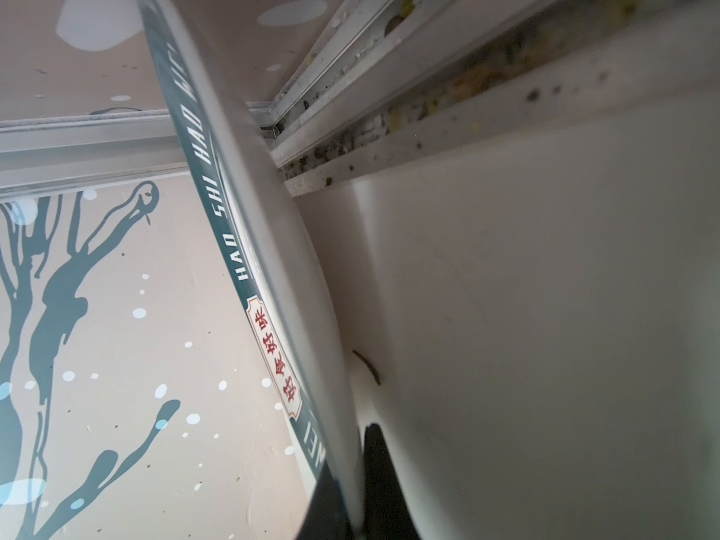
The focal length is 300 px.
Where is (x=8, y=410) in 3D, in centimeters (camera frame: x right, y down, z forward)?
(-25.2, 9.4, 21.6)

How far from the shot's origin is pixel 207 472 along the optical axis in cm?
29.4

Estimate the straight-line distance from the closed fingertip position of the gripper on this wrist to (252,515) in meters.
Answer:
0.32

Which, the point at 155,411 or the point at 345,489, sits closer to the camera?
the point at 345,489

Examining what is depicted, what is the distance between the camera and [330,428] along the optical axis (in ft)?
0.21

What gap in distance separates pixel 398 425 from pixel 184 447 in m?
0.28

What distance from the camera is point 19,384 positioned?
0.22m

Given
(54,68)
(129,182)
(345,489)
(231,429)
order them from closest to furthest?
(345,489)
(54,68)
(129,182)
(231,429)

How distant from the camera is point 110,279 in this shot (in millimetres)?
236

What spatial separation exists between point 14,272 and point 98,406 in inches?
4.38

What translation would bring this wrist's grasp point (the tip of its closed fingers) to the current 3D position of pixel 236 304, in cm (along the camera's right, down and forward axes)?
(-11.5, -1.9, 19.0)

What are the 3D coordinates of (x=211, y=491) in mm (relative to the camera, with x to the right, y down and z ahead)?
(-145, 202, 298)

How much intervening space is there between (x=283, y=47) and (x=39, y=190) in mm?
195

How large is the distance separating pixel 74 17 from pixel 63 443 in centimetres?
28.1

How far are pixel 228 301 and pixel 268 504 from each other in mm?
215

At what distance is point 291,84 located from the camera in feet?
0.64

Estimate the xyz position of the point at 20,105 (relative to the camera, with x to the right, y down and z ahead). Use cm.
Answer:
(-17.3, -7.9, 15.2)

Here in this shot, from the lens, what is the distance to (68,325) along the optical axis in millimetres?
227

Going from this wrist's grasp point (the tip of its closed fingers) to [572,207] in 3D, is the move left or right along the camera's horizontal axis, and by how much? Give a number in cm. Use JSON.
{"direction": "right", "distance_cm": 2.9}

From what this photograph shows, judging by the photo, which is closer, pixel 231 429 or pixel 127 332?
pixel 127 332

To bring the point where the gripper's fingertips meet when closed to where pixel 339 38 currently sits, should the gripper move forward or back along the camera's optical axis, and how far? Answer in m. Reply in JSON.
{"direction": "forward", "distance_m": 0.046}

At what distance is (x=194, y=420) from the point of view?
0.924 ft

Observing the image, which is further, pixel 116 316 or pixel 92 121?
pixel 116 316

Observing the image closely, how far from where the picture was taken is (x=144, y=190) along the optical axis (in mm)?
238

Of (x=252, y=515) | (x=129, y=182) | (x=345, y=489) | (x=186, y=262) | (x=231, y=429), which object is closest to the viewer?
(x=345, y=489)

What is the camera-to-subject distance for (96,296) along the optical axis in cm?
23.3

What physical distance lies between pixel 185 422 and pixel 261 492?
0.11 meters
